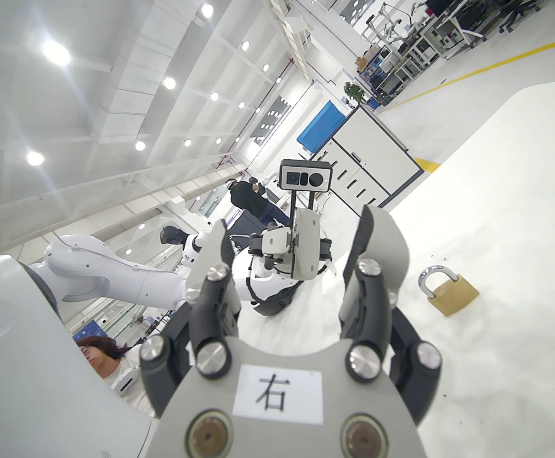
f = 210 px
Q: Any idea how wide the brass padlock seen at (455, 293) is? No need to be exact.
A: 6cm
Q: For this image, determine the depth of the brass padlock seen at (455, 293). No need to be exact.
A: 22cm
